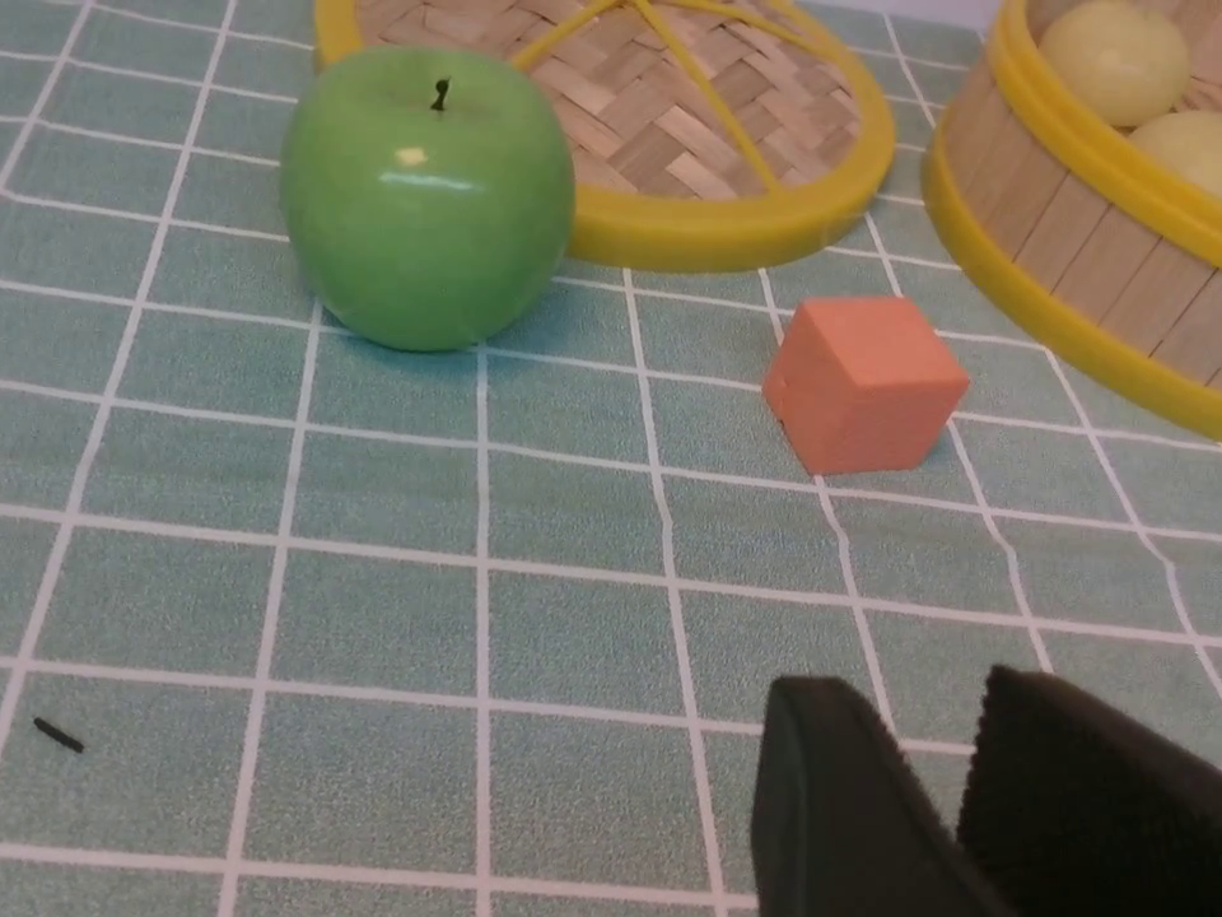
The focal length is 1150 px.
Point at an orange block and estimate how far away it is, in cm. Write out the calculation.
Position in the image: (867, 380)
Edge pixels: (763, 386), (968, 386)
Apparent size = 968 - 763 = 205 px
Real size ≈ 5.5 cm
Depth = focal length · real size / apparent size = 1150 · 5.5 / 205 = 30.9 cm
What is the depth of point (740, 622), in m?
0.285
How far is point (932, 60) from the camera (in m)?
0.534
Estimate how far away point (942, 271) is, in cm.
41.4
